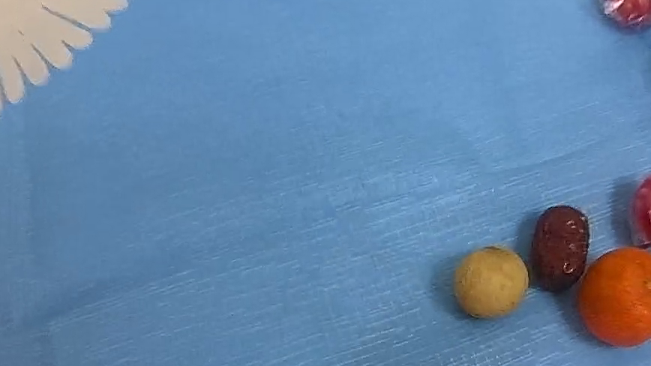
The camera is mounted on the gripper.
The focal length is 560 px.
To put a marker next to the orange at column 627, row 291 on the side nearest the beige ball at column 493, row 277, should it go on the left or right of the orange at column 627, row 291 in the photo? Answer: left
Name the side of the orange at column 627, row 291 where the beige ball at column 493, row 277 is, left or right. Answer: left
